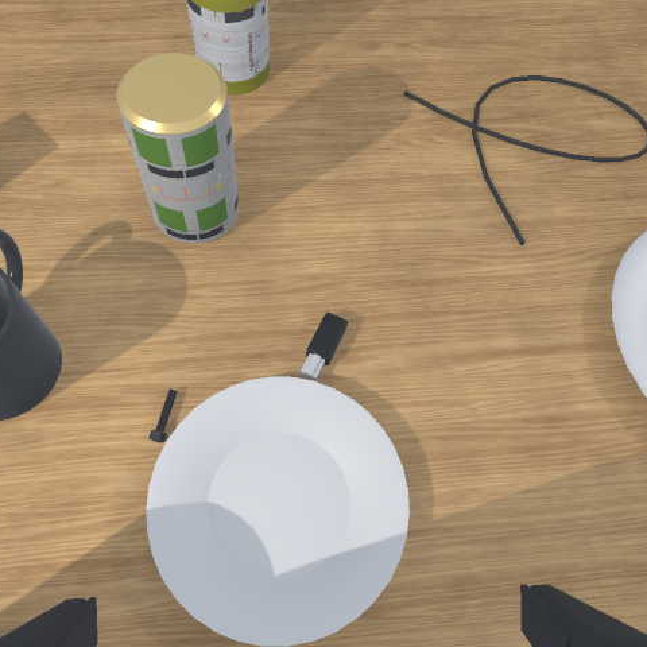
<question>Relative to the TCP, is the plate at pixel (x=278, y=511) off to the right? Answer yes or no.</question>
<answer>no</answer>
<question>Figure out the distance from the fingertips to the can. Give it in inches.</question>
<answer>11.8 inches</answer>
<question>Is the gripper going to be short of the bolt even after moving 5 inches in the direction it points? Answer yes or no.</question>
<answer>yes</answer>
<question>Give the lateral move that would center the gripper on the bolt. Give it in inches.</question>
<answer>left 3.6 inches</answer>
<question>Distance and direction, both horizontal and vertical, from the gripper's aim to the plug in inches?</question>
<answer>right 0.5 inches, up 1.5 inches</answer>
